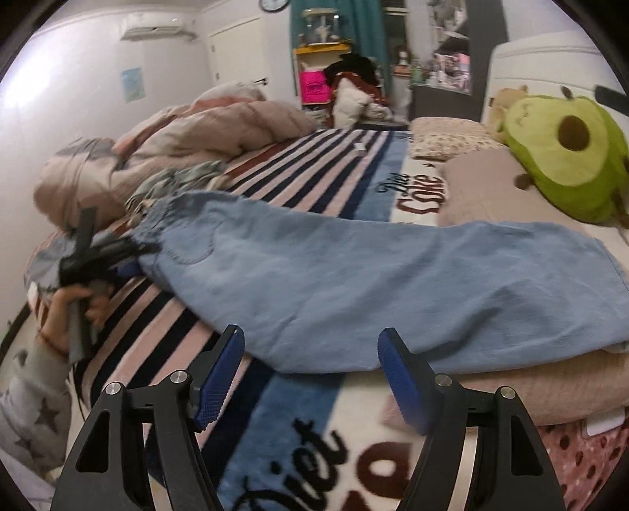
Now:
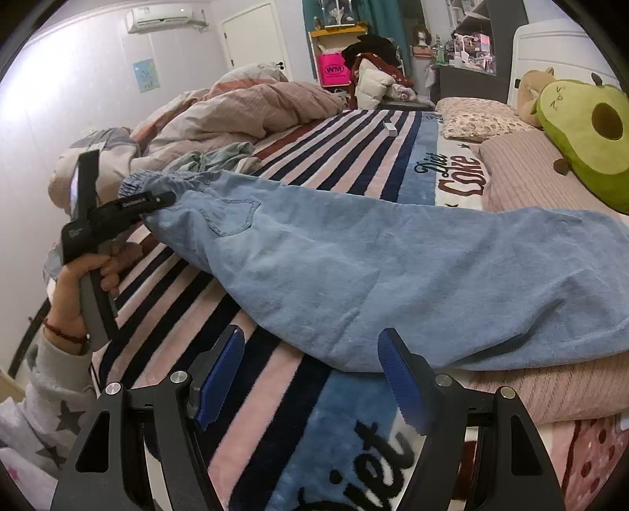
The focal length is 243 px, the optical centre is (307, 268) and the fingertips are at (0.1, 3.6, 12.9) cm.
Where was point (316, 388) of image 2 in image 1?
[259, 386]
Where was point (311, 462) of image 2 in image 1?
[254, 452]
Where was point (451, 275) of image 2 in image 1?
[387, 287]
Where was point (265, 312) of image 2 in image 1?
[213, 321]
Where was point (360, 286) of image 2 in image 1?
[299, 296]
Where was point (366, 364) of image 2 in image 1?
[300, 365]
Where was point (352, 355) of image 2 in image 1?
[287, 357]
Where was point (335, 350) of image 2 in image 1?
[272, 352]
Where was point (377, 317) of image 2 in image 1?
[311, 323]
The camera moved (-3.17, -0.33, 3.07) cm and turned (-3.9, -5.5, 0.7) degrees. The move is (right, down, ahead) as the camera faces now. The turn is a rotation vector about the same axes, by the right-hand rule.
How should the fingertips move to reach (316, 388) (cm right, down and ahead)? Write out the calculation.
In image 1: (259, 386)
Lens distortion: too large to triangulate
Estimated depth ≈ 19.5 cm
Right of the camera ≈ 0.7 cm
Down from the camera ≈ 10.6 cm
From the fingertips = (right, down, depth) − fingertips = (0.7, 10.6, 19.5) − (0.1, 3.6, 12.9) = (0.6, 7.0, 6.6) cm
Would closing now pinch that exact spot? no
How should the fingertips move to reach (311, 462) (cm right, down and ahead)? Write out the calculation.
In image 1: (254, 452)
Lens distortion: large, but it has little effect on this depth
Corrected for the turn = (254, 452) rotated by (3.9, 5.5, -0.7) degrees = (282, 425)
Parallax in y = 425 − 462 = -37 px
Pixels from centre = 425 − 268 = 157 px
Depth = (focal length × move down − pixels from centre × move ahead) ÷ parallax = (243 × (-0.33) − 157 × 3.07) ÷ (-37) = (-80.19 − 481.99) ÷ (-37) = -562.18 ÷ (-37) = 15.2 cm
Right of the camera ≈ 0.3 cm
Down from the camera ≈ 15.9 cm
From the fingertips = (right, down, depth) − fingertips = (0.3, 15.9, 15.2) − (0.1, 3.6, 12.9) = (0.2, 12.3, 2.3) cm
Would closing now pinch that exact spot? no
